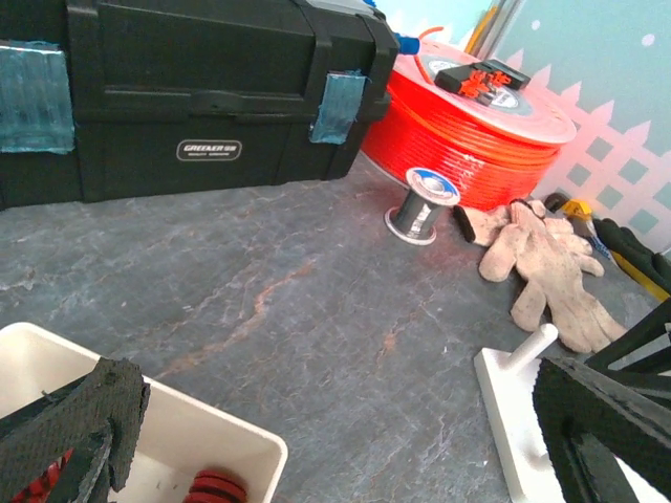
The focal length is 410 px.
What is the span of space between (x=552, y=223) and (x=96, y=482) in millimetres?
642

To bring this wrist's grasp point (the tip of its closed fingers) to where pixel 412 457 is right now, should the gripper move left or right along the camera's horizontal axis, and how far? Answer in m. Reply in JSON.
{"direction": "right", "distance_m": 0.048}

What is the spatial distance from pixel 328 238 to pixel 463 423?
0.710ft

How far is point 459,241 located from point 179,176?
324 millimetres

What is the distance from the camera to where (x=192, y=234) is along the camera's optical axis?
1.220 feet

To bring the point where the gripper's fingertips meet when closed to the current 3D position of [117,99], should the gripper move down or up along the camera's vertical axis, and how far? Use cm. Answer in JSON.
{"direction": "up", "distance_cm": 14.8}

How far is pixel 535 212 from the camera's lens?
2.014 feet

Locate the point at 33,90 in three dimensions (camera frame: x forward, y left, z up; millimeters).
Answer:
(262, 201, 108)

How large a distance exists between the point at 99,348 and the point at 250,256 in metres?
0.145

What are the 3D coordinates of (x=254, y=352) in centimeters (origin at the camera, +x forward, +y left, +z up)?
(30.3, 6.5, -7.1)

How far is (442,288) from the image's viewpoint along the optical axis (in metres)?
0.424

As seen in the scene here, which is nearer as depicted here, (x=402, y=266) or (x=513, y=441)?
(x=513, y=441)

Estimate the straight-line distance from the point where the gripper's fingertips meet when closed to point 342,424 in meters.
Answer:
0.204

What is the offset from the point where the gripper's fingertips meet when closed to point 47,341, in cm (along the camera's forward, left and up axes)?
(10.1, 14.4, -0.8)

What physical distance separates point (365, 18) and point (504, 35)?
49.2 centimetres

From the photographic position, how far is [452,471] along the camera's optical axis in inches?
11.06

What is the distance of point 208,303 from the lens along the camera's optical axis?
0.322m

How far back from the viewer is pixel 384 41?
1.318ft

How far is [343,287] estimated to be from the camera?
381 millimetres

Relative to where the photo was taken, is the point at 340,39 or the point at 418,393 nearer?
the point at 418,393

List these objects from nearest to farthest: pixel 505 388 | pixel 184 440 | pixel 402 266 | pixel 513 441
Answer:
pixel 184 440 < pixel 513 441 < pixel 505 388 < pixel 402 266

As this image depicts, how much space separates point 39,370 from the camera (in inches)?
8.20

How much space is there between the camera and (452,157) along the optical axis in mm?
511

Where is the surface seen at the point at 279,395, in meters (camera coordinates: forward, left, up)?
(0.284, 0.044, -0.097)

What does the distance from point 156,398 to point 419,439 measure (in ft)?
0.608

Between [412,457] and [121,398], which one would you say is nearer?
[121,398]

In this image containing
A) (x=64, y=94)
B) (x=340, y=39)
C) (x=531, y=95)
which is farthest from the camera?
(x=531, y=95)
